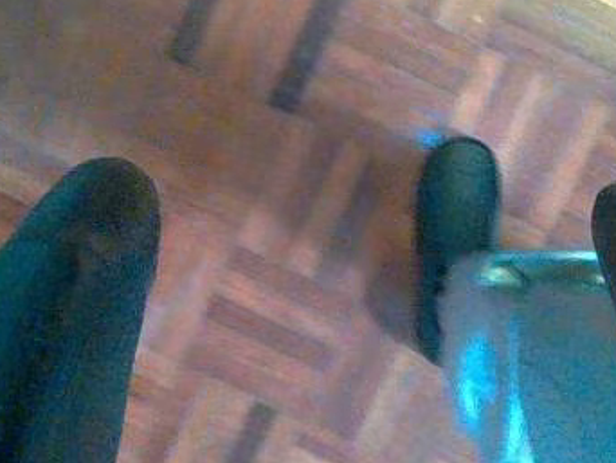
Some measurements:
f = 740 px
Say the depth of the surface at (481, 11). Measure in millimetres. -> 595 millimetres.
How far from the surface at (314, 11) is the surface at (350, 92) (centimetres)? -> 7.4 centimetres.
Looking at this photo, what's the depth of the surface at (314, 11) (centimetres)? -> 60.5 centimetres.
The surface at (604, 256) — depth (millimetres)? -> 101 millimetres.
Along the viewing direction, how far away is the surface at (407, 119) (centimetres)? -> 61.7 centimetres.
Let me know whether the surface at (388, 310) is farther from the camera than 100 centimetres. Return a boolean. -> False
